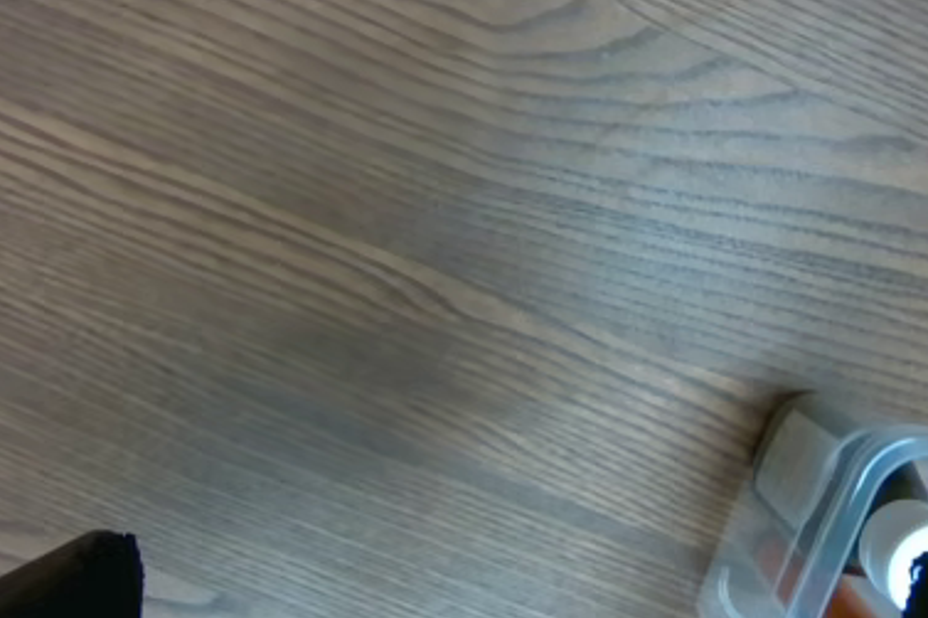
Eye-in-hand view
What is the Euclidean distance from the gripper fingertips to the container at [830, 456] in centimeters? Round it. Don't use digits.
Twenty centimetres.
